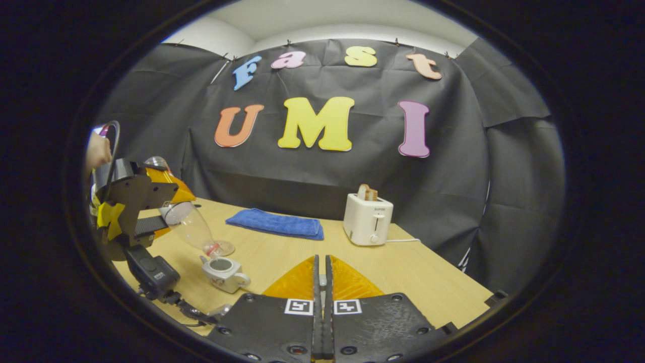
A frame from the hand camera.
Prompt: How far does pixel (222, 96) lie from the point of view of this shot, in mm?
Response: 828 millimeters

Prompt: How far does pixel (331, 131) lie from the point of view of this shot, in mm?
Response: 719 millimeters

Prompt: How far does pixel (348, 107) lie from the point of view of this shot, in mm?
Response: 697 millimeters

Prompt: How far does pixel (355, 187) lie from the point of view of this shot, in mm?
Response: 708 millimeters

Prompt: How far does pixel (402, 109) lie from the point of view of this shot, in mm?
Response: 617 millimeters

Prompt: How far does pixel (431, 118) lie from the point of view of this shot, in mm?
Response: 572 millimeters

